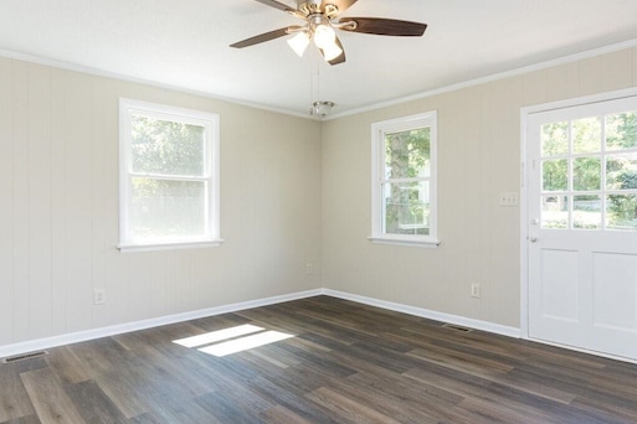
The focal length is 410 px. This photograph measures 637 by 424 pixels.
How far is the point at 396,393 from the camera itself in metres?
2.60

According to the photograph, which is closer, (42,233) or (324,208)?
(42,233)

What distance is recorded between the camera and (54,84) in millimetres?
3579

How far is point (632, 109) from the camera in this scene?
9.64 ft

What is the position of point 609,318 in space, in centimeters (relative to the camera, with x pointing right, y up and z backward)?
(226, -83, -310)

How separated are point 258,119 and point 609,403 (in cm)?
419

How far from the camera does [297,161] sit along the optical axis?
5339 mm

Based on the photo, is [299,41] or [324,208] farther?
[324,208]

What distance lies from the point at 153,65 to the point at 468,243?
10.9 feet

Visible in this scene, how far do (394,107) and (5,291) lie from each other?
4.02 m

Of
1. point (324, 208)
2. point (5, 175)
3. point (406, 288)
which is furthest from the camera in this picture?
point (324, 208)

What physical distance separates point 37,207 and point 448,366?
3530 millimetres

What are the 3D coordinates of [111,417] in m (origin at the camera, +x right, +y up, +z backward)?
(-1.16, -1.15, -2.39)

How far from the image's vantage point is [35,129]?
3507mm

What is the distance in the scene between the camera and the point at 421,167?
4.46 m

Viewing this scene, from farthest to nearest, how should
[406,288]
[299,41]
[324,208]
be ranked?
[324,208], [406,288], [299,41]

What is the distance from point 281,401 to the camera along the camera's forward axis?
255 centimetres

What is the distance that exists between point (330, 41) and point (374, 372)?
2.23 m

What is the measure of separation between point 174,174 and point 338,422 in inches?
119

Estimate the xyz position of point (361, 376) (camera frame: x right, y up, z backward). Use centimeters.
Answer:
(31, -115, -288)

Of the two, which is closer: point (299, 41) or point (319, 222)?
point (299, 41)

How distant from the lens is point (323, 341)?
363 cm

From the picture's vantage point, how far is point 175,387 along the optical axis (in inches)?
109
